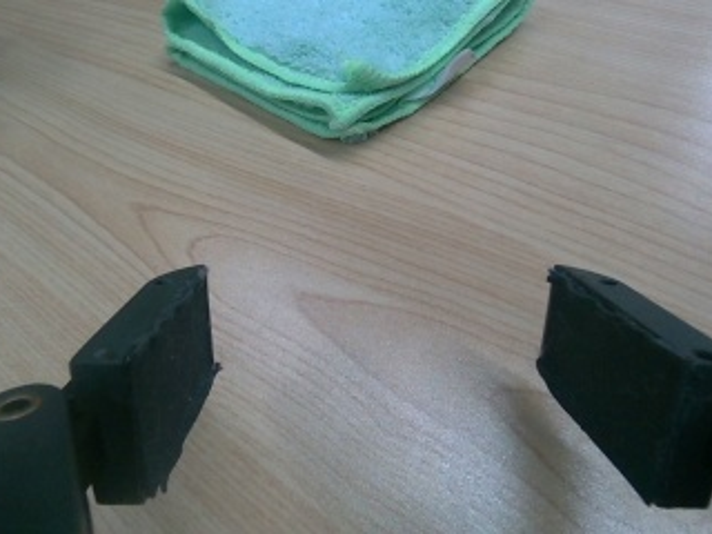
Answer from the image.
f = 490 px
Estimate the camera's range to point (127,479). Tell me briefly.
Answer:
I'd say 2.6 inches.
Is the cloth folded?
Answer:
Yes, the cloth is folded into layers.
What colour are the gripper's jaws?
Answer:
The gripper's jaws are black.
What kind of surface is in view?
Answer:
A light wood-grain surface
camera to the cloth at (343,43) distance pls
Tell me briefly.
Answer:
Around 7.4 inches.
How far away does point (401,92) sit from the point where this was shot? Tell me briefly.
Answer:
It's about 6.8 inches away.
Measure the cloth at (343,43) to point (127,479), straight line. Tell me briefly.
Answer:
About 6.7 inches apart.
